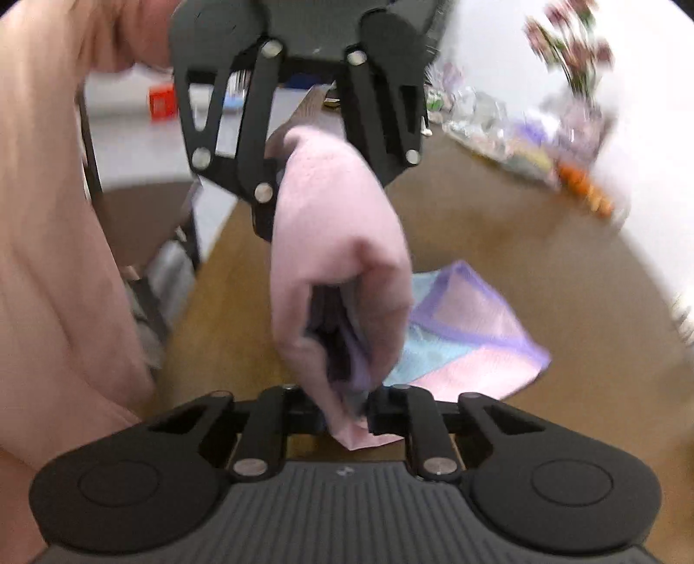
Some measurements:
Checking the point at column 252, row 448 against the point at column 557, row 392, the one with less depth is the point at column 252, row 448.
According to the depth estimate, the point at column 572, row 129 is 633 mm from the camera.
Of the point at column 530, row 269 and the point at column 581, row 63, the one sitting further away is the point at column 581, row 63.
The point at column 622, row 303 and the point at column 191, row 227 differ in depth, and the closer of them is the point at column 622, row 303.
